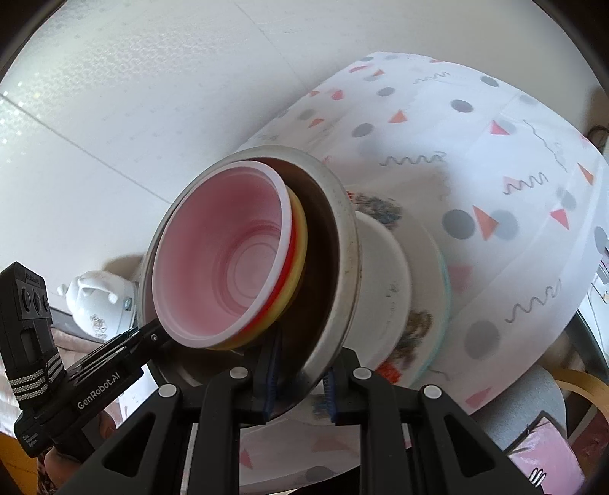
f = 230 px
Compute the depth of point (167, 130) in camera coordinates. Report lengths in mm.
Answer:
around 337 millimeters
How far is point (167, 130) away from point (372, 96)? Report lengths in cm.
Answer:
around 36.1 centimeters
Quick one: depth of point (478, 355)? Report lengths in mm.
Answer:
around 127 millimeters
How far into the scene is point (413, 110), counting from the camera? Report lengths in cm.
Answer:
around 22.9 centimeters
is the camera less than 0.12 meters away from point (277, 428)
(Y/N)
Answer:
N
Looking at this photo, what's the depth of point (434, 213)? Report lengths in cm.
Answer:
around 18.3 centimeters
